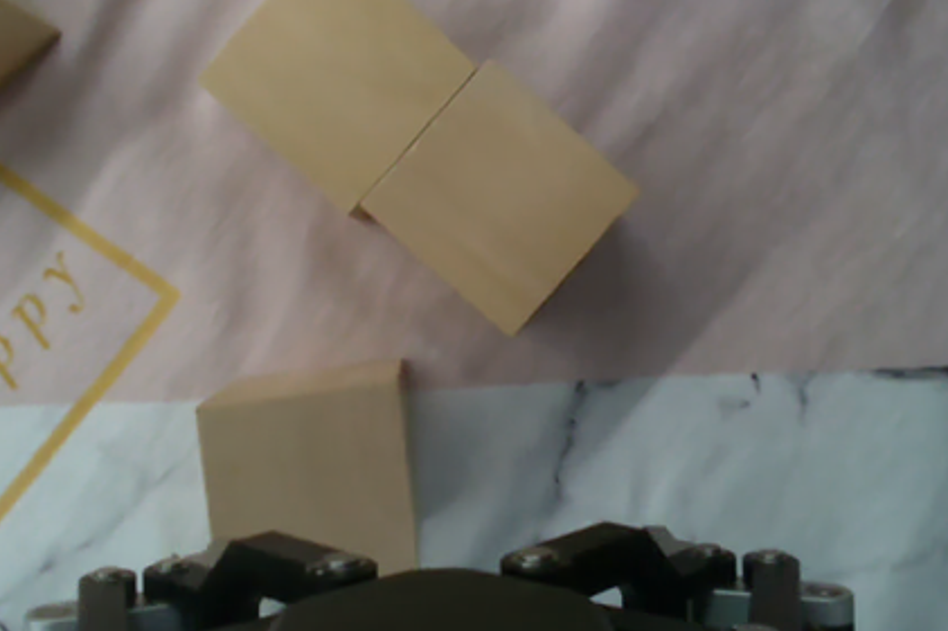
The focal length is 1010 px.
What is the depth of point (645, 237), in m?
0.358
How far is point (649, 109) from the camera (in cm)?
35.8
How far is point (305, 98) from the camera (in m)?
0.299
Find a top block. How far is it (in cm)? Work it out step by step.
Pixel: (338, 70)
Endpoints: (263, 5), (412, 139)
Span in the image = √((412 − 263)² + (139 − 5)²) = 200 px
Actual span ≈ 5.9 cm
Distance from the camera = focal length × actual span / span in the image = 1010 × 5.9 / 200 = 29.8 cm
